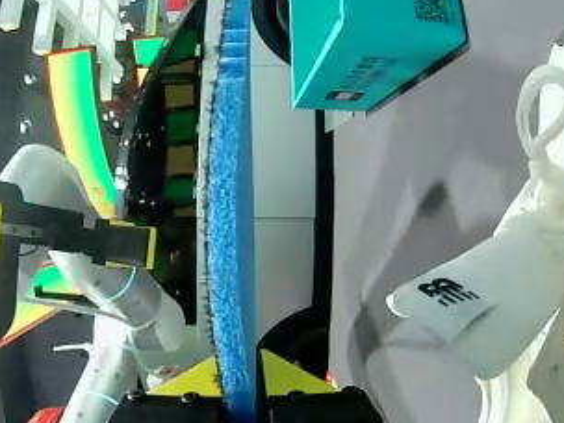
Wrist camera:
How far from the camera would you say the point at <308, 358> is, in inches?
Depth: 102.6 in.
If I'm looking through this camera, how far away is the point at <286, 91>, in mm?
The camera is 2672 mm from the point at <286, 91>.
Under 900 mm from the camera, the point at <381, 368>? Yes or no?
Yes
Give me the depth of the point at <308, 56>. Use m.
Approximately 0.686 m.
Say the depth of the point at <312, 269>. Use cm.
Its depth is about 272.2 cm.
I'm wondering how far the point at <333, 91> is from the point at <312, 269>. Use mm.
They're about 2228 mm apart.
